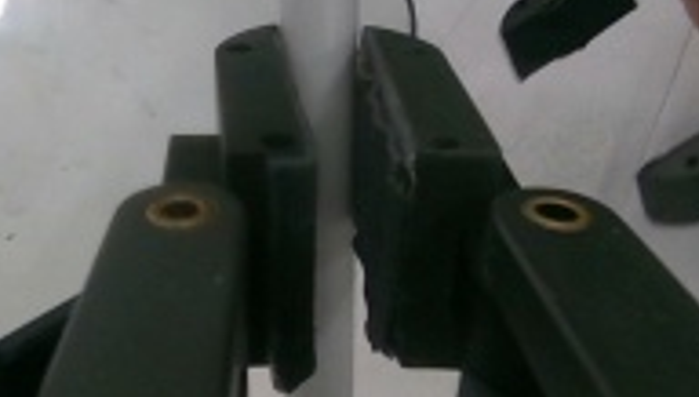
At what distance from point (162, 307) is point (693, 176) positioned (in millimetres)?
150

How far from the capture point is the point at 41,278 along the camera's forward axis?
187 mm

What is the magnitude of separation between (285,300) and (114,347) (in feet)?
0.10

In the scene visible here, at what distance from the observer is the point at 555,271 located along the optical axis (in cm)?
7.5

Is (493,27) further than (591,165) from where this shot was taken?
Yes

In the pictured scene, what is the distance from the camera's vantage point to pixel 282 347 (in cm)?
9.1

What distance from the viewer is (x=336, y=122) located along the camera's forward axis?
11.2cm

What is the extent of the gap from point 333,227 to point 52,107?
11.8 cm

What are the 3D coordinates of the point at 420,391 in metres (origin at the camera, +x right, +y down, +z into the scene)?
(0.021, 0.058, 0.243)

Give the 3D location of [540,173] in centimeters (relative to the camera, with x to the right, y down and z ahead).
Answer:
(7.2, -1.0, 30.9)

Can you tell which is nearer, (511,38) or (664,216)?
(664,216)

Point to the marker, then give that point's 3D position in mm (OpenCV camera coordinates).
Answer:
[318,81], at (-5, -16, 110)

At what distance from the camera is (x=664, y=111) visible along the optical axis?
342 millimetres

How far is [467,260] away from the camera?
0.09 metres

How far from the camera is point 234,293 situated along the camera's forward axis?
0.07 meters

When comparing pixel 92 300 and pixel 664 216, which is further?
pixel 664 216

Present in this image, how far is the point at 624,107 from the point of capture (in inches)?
13.37

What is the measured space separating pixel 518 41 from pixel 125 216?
0.19 metres
